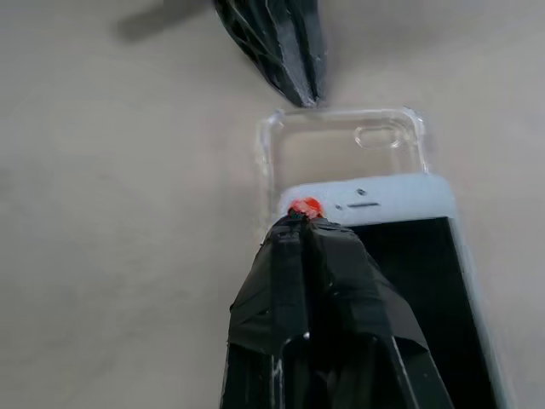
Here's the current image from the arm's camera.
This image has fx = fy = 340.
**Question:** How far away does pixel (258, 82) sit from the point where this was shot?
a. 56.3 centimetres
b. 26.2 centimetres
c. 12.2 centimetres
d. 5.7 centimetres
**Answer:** c

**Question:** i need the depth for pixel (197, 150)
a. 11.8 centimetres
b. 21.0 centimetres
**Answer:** a

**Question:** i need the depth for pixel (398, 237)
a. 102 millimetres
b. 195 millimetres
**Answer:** a

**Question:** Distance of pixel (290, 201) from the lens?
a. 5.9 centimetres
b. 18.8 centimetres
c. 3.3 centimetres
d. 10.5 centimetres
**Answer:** d

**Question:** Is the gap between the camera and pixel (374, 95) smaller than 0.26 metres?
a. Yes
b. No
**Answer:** a

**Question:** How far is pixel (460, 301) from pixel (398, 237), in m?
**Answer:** 0.025 metres

